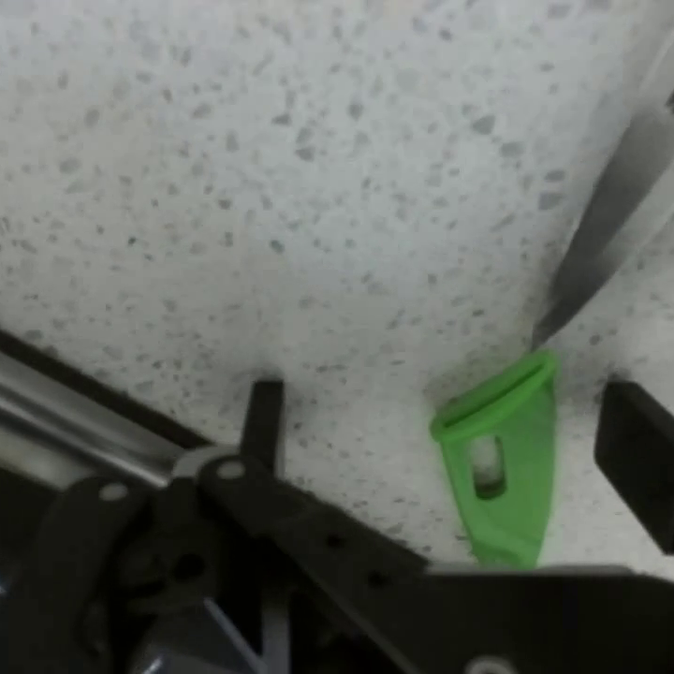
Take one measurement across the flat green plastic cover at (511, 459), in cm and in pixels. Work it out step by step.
True span ≈ 2.8 cm
Endpoints: (442, 459), (554, 459)
Span in pixels = 554 - 442 = 112 px
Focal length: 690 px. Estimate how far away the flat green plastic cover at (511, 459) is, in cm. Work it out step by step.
Depth = focal length × true span / span in pixels = 690 × 2.8 / 112 = 17.2 cm
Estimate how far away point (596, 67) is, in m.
0.115
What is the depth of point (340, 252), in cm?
13.7
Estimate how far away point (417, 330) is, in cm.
14.9
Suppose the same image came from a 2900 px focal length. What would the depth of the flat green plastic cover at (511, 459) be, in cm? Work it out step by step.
Depth = focal length × true span / span in pixels = 2900 × 2.8 / 112 = 72.5 cm
